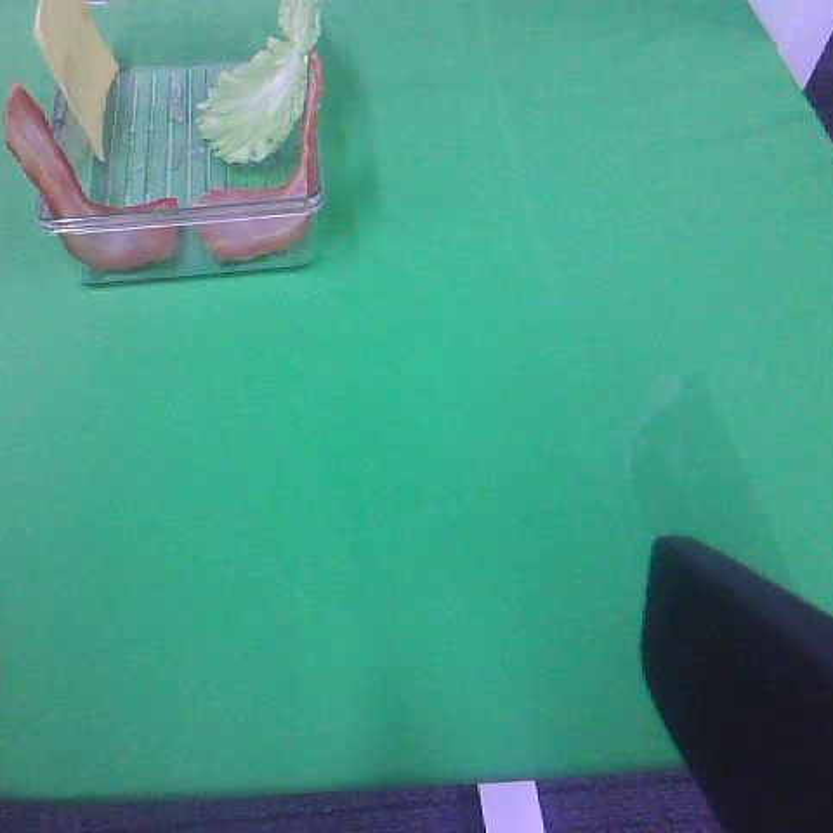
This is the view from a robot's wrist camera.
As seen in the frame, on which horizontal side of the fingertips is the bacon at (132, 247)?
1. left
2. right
1
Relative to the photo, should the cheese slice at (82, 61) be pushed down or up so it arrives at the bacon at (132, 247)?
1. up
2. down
2
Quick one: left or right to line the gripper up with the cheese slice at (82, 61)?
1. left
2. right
1
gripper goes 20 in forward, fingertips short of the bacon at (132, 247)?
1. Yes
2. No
2
